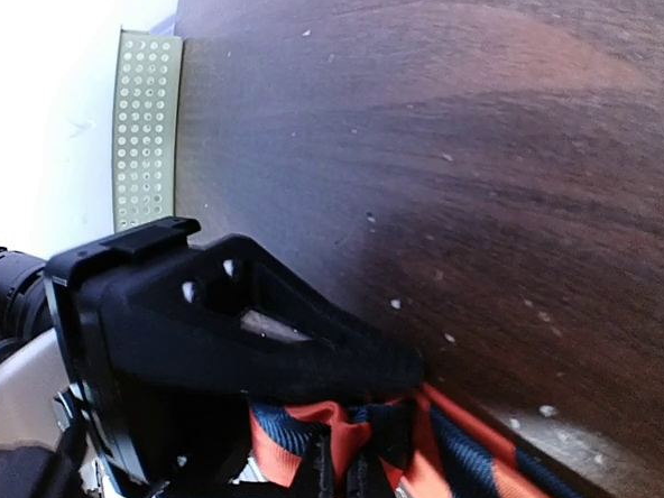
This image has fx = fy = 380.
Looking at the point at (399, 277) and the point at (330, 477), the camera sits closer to the point at (330, 477).
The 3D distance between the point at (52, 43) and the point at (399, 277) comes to 27 inches.
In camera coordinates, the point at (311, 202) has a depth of 6 inches.
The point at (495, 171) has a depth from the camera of 3 inches.
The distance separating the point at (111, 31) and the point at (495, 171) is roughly 27 inches.
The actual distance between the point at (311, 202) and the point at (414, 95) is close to 3 inches.
